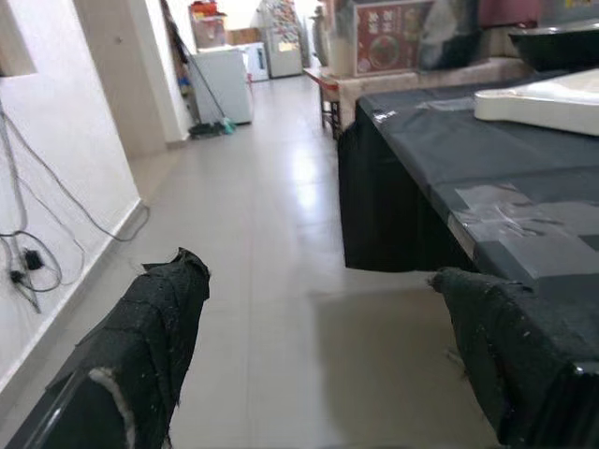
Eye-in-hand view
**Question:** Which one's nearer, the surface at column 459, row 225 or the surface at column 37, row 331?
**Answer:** The surface at column 459, row 225 is nearer.

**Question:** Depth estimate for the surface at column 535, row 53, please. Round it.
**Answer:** 92 cm, roughly.

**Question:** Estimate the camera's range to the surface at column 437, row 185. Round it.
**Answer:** Looks like 39 cm.

